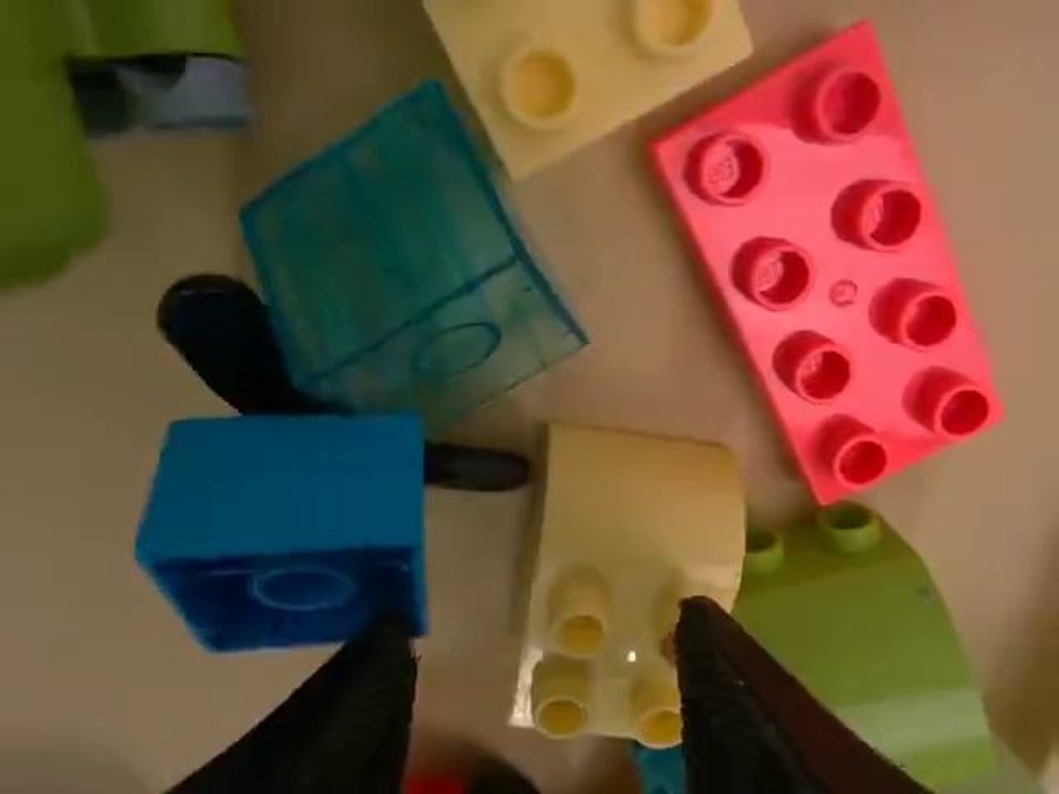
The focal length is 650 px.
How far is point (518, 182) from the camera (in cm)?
9.6
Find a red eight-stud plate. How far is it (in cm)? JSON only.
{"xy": [838, 265], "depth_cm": 9.1}
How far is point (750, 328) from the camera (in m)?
0.10
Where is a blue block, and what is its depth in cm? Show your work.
Position in the image: (285, 525)
Edges: (136, 537), (422, 531)
Span in the image = sqrt((422 - 136)**2 + (537 - 531)**2) = 286 px
Physical span ~ 3.5 cm
Depth = focal length * physical span / span in the image = 650 * 3.5 / 286 = 8.0 cm
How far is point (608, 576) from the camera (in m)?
0.09
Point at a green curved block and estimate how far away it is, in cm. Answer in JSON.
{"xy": [877, 637], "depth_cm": 9.9}
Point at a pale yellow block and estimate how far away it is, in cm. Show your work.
Position in the image: (644, 515)
Edges: (609, 736), (651, 435)
Span in the image = sqrt((651 - 609)**2 + (736 - 435)**2) = 304 px
Physical span ~ 4.8 cm
Depth = focal length * physical span / span in the image = 650 * 4.8 / 304 = 10.3 cm
